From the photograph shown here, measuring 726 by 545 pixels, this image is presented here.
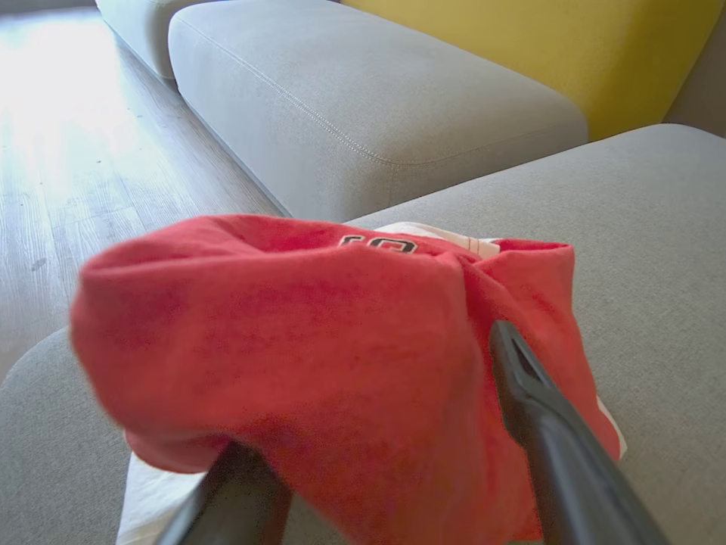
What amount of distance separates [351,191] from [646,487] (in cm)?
54.0

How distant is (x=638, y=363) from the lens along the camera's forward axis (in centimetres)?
25.5

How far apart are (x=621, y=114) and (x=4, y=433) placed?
953mm

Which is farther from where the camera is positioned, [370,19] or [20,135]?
[20,135]

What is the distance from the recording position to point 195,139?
1312 millimetres

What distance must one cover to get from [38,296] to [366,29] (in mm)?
958

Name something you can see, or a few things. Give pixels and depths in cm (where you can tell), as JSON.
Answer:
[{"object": "yellow backrest", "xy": [570, 45], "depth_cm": 72.2}, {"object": "seat", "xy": [721, 302], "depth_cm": 29.8}, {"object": "red clothing", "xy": [305, 341]}]

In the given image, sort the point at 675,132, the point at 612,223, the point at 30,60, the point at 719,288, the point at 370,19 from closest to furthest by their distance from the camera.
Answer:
the point at 719,288
the point at 612,223
the point at 675,132
the point at 370,19
the point at 30,60

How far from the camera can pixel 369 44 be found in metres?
0.880

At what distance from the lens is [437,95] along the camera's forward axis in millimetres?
664

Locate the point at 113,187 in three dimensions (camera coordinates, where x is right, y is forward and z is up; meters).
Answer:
(-0.681, 1.105, 0.233)

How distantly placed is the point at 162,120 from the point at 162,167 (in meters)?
0.343

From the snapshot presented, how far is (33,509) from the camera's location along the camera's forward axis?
9.06 inches

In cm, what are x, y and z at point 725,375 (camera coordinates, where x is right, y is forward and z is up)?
(27.0, 24.4, -7.7)

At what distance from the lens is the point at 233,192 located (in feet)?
3.577

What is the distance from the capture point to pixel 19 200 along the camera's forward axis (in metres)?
1.064

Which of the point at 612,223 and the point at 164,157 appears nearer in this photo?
the point at 612,223

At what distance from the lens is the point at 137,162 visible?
47.38 inches
